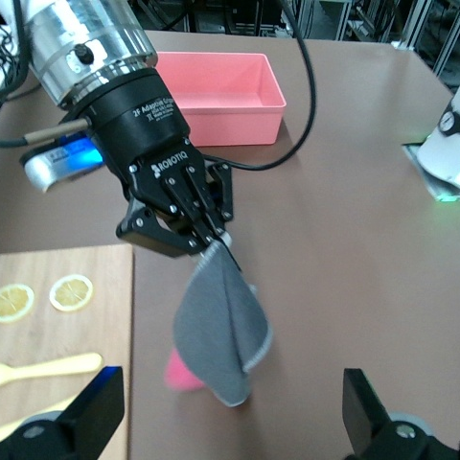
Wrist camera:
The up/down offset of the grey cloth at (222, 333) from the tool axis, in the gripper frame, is 3.7 cm down.
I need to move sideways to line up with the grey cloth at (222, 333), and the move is 2.1 cm left.
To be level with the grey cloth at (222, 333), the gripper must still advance 15.3 cm.
